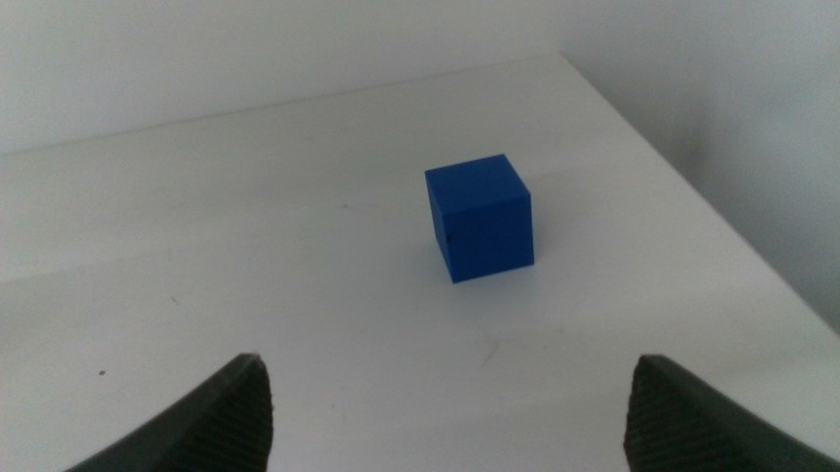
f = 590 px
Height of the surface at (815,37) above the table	4.4 centimetres
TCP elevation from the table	13.0 centimetres
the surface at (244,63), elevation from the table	5.0 centimetres
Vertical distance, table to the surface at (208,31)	8.7 centimetres
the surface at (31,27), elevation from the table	12.1 centimetres
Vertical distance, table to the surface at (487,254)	1.7 centimetres
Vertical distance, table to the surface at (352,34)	5.9 centimetres
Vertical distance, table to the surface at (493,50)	1.6 centimetres
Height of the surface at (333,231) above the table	0.0 centimetres
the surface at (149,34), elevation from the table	9.4 centimetres
